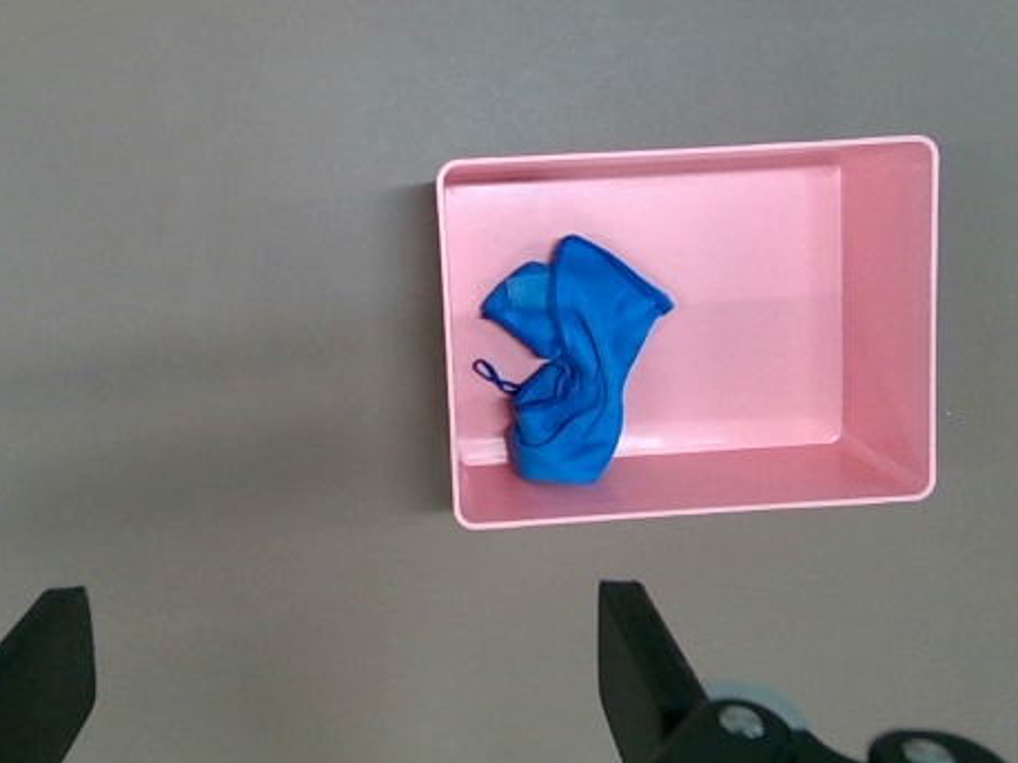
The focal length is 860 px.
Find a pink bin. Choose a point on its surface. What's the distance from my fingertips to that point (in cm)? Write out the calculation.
Where the fingertips would meet: at (345, 599), depth ≈ 16.4 cm
Pink bin: at (784, 384), depth ≈ 65.5 cm
Ahead = object depth - fingertip depth = 65.5 - 16.4 = 49.1 cm
Right of the fingertips ≈ 30.3 cm
Down from the fingertips ≈ 1.5 cm
Straight-line distance = √(ahead² + right² + down²) = √(49.1² + 30.3² + 1.5²) = 57.7 cm
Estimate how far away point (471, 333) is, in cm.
65.1
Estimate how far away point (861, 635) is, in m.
0.679
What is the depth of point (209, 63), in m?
0.625
